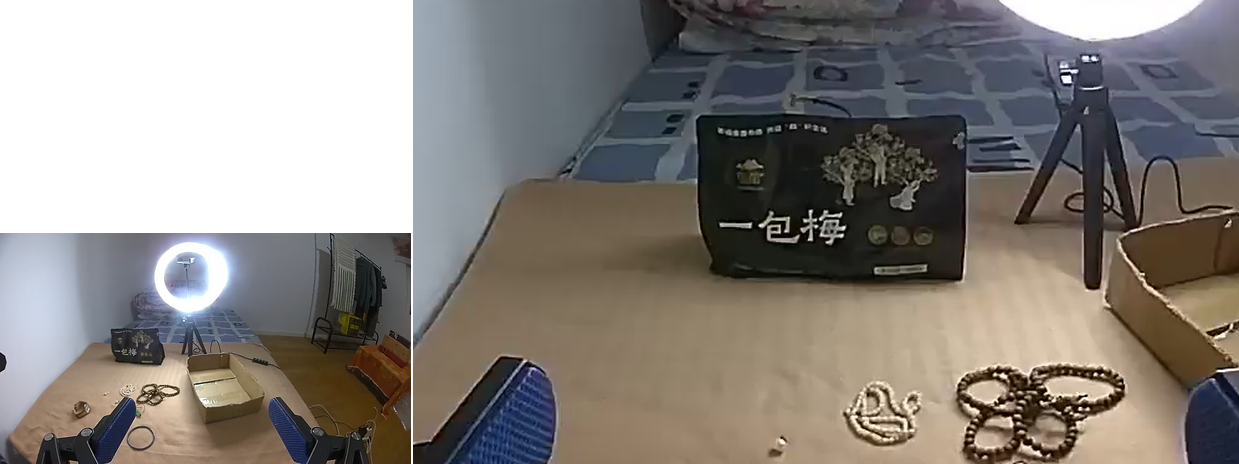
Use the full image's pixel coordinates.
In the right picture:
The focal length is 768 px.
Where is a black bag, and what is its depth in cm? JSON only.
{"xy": [833, 201], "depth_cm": 66.2}
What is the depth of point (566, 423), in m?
0.49
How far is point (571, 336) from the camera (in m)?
0.59
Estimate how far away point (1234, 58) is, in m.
1.97
